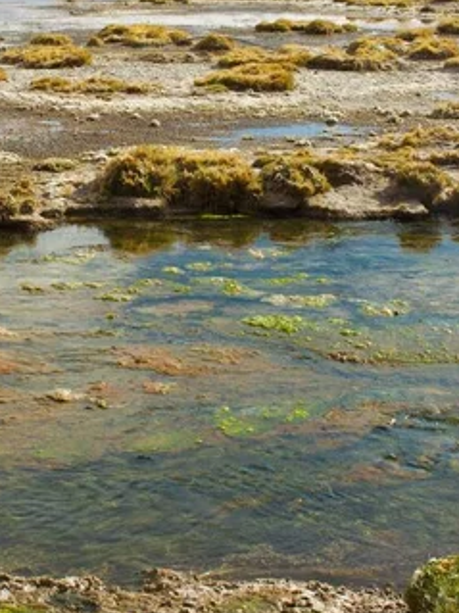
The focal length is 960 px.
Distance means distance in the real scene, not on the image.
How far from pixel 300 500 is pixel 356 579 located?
1197 mm

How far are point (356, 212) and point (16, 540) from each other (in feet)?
36.2

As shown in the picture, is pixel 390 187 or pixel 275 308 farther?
pixel 390 187

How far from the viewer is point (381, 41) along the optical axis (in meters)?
40.2

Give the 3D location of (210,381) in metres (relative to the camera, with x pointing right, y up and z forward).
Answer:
(-0.22, -0.86, 11.30)

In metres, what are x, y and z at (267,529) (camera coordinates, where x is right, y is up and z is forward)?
(0.33, -1.93, 8.58)

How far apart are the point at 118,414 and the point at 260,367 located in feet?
6.48

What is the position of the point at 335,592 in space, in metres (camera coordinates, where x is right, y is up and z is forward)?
(0.82, -2.23, 7.73)

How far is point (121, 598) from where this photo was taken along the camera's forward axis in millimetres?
7614

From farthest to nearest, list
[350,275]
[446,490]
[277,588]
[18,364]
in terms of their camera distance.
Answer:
1. [350,275]
2. [18,364]
3. [446,490]
4. [277,588]

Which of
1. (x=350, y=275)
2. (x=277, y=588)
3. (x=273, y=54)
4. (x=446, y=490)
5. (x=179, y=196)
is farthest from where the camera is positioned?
(x=273, y=54)

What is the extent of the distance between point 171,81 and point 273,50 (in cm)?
804

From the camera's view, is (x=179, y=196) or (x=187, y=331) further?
(x=179, y=196)

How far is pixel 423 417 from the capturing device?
10.6m

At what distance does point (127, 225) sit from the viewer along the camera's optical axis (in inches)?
685

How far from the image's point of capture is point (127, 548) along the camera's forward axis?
830cm

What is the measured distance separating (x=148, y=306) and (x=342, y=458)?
4.66m

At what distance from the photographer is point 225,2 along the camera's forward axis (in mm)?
63005

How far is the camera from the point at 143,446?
9893mm

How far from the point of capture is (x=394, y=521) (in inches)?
345

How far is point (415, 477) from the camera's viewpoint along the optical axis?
30.9 ft

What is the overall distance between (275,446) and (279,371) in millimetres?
1728

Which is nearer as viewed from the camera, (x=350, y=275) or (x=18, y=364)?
(x=18, y=364)
